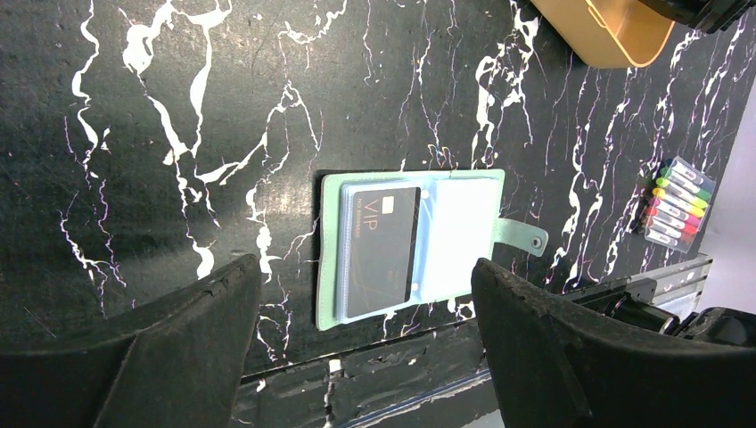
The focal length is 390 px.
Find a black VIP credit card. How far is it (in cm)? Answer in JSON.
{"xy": [384, 209], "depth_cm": 24.8}
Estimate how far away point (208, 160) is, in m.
0.197
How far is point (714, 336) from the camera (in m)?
0.380
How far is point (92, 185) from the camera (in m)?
0.174
